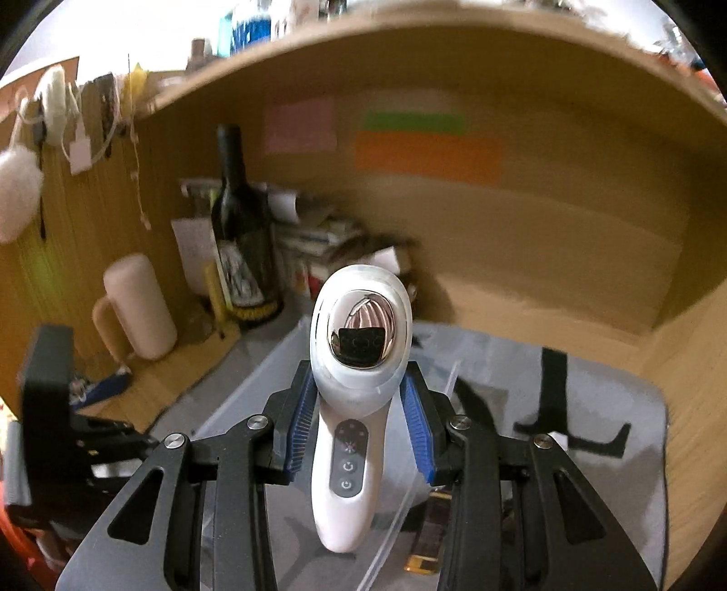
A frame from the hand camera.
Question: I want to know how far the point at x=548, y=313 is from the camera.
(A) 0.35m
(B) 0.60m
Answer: (A) 0.35m

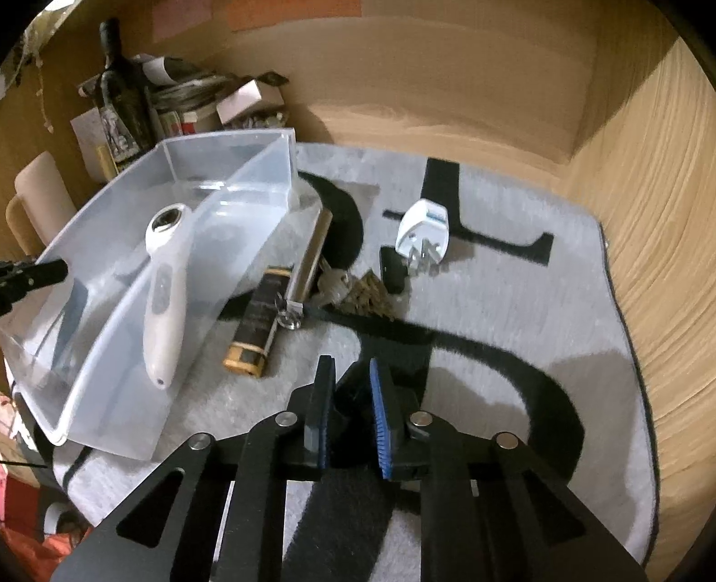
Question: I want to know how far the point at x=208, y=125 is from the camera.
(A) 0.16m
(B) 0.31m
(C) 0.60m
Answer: (B) 0.31m

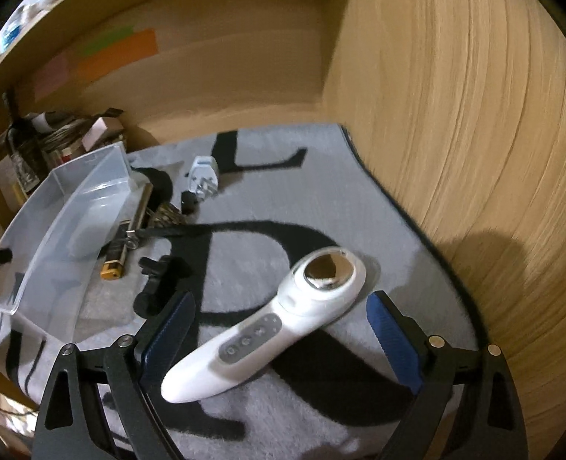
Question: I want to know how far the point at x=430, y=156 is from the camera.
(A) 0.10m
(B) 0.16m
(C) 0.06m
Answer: (B) 0.16m

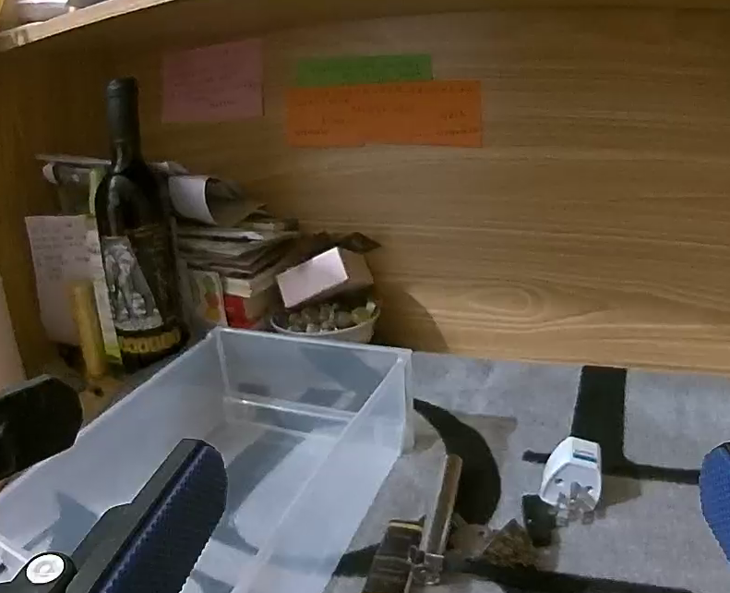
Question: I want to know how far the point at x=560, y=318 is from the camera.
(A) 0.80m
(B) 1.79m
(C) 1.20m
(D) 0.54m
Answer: (D) 0.54m

